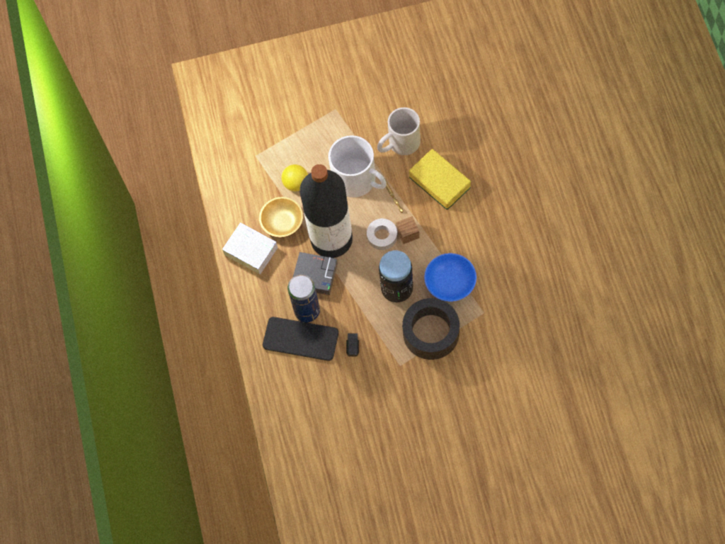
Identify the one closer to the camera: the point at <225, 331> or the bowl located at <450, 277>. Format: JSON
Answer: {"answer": "bowl located at <450, 277>"}
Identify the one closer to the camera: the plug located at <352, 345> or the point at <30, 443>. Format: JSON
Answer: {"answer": "plug located at <352, 345>"}
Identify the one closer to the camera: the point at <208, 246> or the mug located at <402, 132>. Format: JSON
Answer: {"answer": "mug located at <402, 132>"}
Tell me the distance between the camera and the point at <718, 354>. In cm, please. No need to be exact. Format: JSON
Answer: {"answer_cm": 262}
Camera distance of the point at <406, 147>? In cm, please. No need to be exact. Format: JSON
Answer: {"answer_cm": 279}
